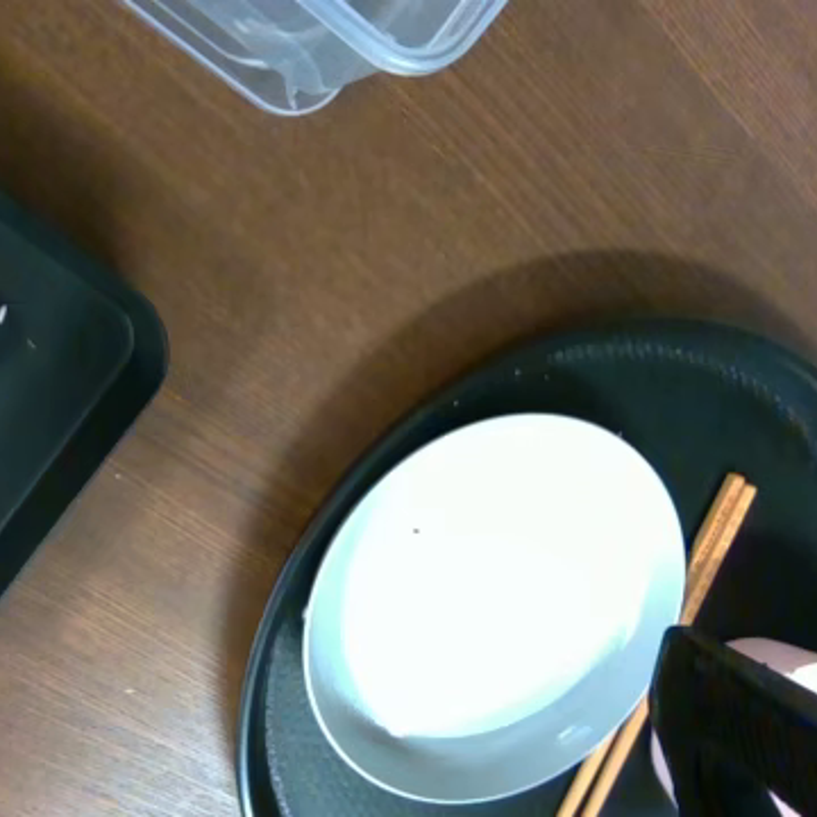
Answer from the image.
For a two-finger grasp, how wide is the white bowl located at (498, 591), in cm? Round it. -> 19 centimeters wide.
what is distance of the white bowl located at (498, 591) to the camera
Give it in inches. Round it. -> Around 14 inches.
